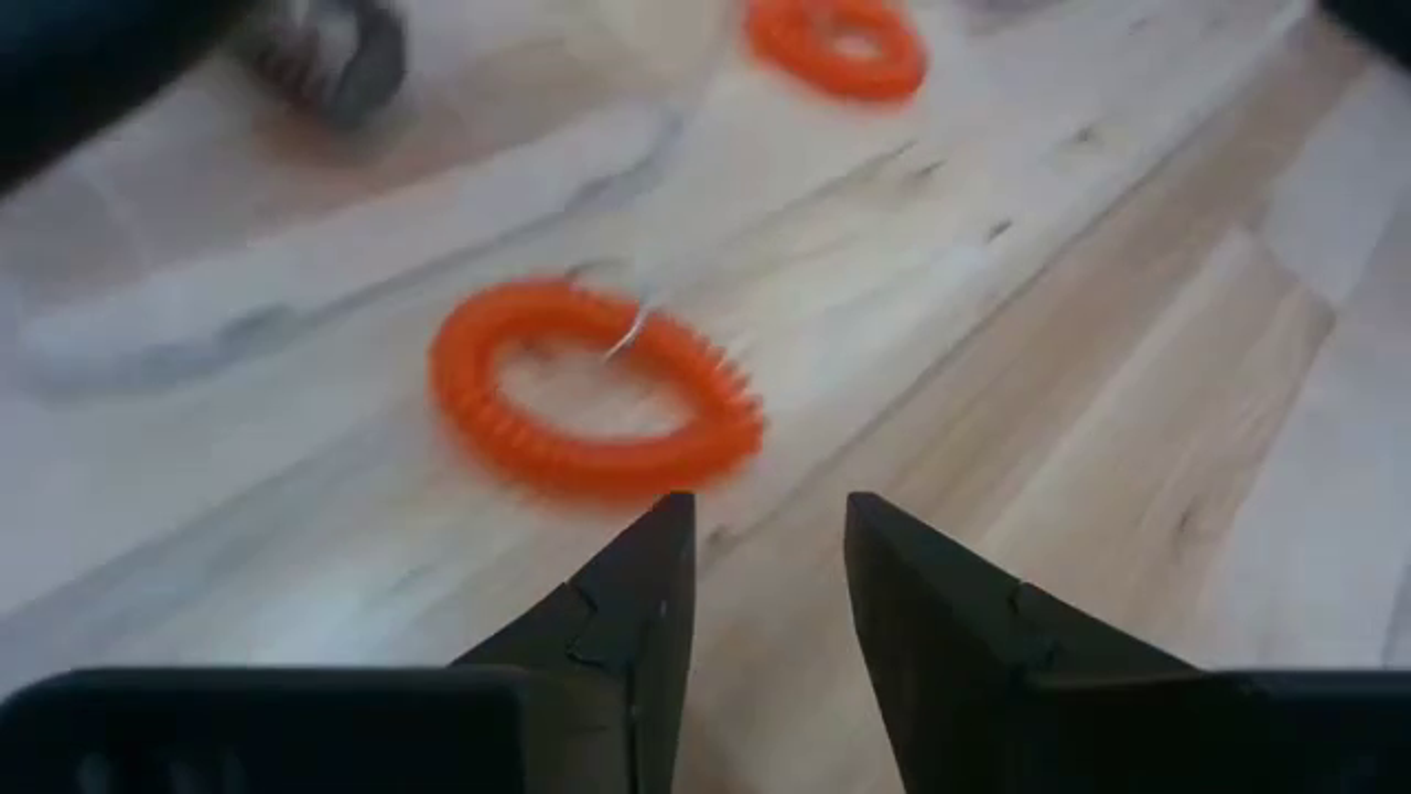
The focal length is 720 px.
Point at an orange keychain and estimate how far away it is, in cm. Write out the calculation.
Location: (541, 309)
Endpoints: (431, 346), (757, 447)
Size in the image = √((757 − 431)² + (447 − 346)²) = 341 px
Physical size ≈ 6.2 cm
Depth = focal length × physical size / size in the image = 720 × 6.2 / 341 = 13.1 cm
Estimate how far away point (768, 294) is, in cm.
16.2
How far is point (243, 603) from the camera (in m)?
0.101
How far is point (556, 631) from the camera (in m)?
0.064
